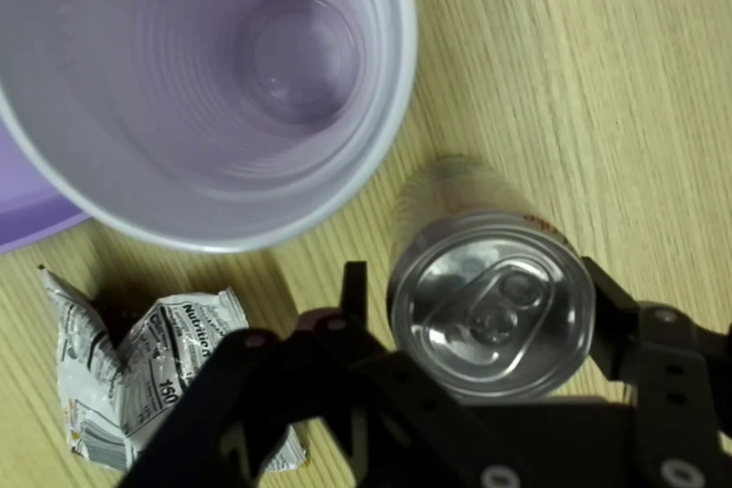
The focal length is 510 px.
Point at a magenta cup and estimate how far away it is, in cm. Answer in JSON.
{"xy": [195, 126], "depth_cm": 16.7}
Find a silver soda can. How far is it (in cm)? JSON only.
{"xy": [491, 328], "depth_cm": 14.0}
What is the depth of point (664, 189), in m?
0.227
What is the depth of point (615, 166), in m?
0.225
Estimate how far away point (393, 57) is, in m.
0.111
